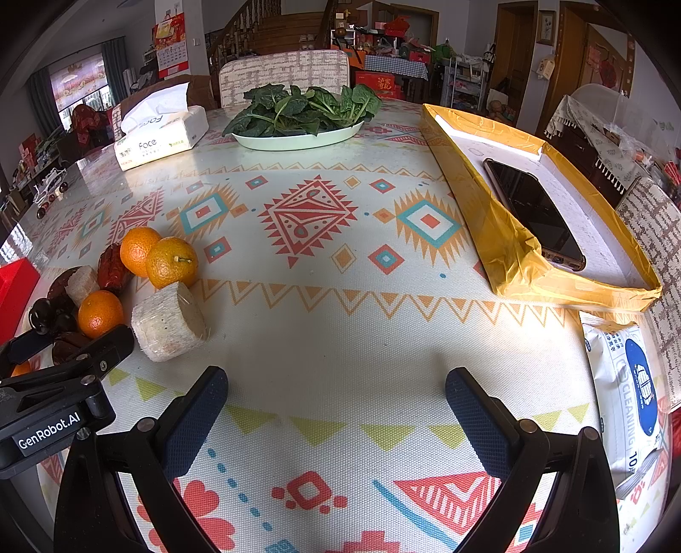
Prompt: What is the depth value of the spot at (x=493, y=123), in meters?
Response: 0.285 m.

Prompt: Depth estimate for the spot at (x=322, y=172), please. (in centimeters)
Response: 22.8 cm.

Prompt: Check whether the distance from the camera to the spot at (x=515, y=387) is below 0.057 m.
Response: Nope.

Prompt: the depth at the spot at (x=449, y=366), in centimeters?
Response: 11.9 cm.

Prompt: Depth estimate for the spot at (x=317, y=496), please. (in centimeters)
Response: 8.5 cm.

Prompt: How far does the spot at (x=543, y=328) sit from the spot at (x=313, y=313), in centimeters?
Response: 14.7 cm.

